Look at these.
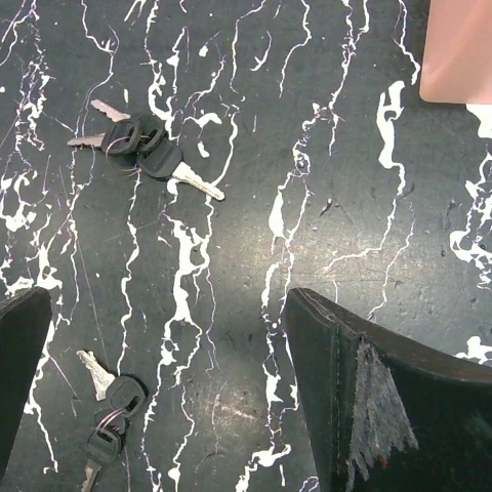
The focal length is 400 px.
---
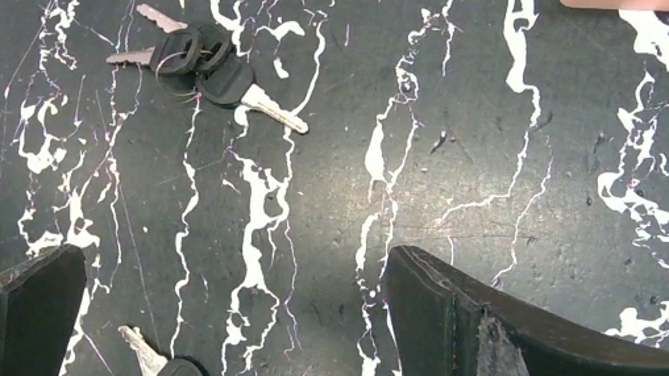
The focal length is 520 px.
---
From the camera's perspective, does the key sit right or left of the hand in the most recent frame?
Left.
